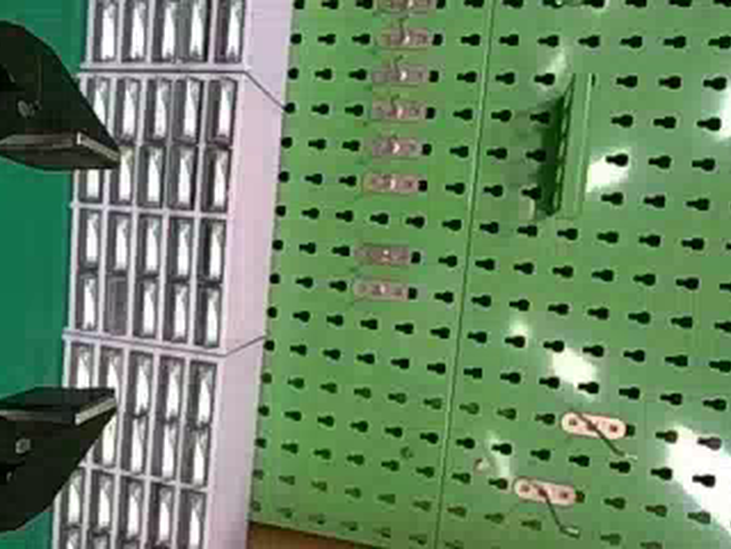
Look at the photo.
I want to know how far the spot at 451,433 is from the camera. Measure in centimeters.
69.8 centimeters
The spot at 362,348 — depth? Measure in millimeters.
710 millimeters
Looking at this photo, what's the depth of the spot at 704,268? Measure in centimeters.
64.9 centimeters
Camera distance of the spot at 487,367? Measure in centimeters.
68.8 centimeters
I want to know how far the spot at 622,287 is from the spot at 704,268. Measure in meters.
0.098 meters
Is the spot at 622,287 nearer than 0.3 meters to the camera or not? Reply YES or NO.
NO
